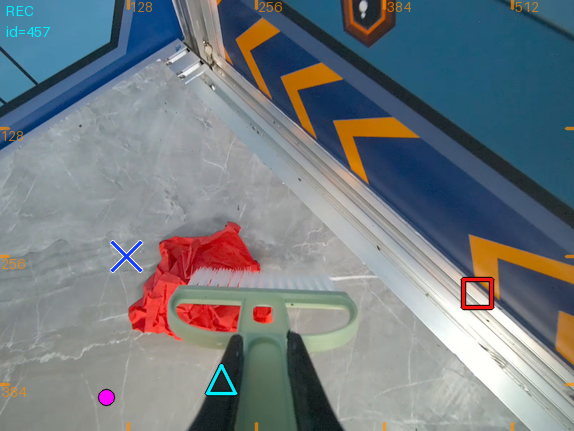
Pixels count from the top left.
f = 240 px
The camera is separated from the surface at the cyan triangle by 66 mm.
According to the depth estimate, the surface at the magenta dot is 171 mm from the camera.
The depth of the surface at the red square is 271 mm.
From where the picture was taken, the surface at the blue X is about 203 mm away.
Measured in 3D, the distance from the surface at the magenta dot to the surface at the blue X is 98 mm.
